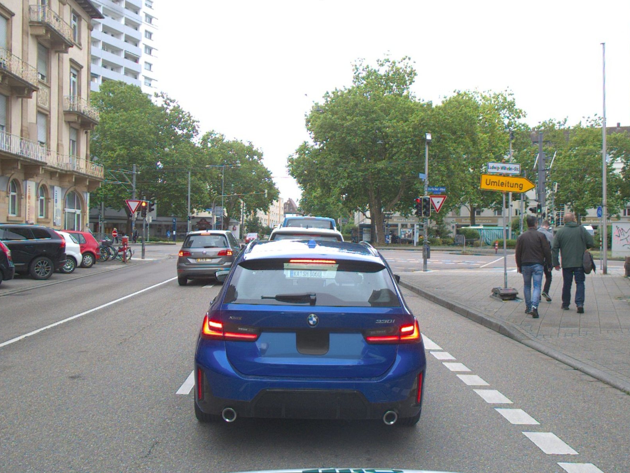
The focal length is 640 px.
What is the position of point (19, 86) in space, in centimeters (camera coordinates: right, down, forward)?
(-1447, -701, 3113)

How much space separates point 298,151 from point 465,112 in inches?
762

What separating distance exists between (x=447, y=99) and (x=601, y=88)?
162ft

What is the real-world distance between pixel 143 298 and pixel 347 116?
57.0 meters

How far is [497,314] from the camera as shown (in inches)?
464

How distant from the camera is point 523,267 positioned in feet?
38.5

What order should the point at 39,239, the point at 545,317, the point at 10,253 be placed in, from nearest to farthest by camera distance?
the point at 545,317
the point at 10,253
the point at 39,239

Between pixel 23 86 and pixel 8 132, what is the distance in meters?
2.29

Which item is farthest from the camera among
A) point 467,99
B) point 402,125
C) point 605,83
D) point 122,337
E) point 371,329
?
point 467,99

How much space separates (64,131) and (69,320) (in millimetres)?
30712

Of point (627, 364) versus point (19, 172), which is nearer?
point (627, 364)

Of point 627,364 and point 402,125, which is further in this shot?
point 402,125

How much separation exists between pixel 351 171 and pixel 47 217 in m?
38.3

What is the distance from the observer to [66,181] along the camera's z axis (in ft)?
125

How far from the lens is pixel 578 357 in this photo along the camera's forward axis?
8.22 m

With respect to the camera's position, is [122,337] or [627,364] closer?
[627,364]

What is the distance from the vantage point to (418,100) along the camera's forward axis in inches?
2987

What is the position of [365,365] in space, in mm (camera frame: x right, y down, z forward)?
(345, 830, 4309)

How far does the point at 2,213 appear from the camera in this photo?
3072 centimetres

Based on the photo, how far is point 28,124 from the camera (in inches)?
1324

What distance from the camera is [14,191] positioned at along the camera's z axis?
32899 mm

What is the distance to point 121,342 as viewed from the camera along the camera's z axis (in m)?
9.02

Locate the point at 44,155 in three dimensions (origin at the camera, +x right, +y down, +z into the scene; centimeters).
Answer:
(-1425, -403, 3352)
